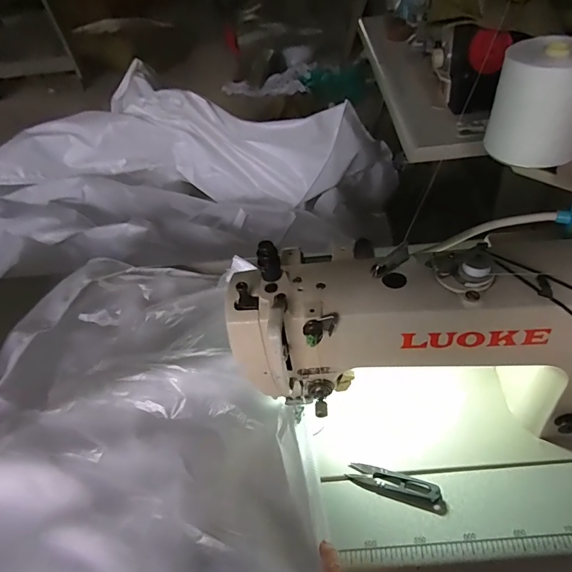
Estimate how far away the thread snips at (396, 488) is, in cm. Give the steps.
Opposite edges: (345, 475), (446, 508)
Actual span ≈ 11.7 cm
Span in pixels = sqrt((446 - 345)^2 + (508 - 475)^2) = 106 px
Focal length ≈ 420 px
Distance from the camera = focal length * actual span / span in pixels = 420 * 11.7 / 106 = 46.4 cm
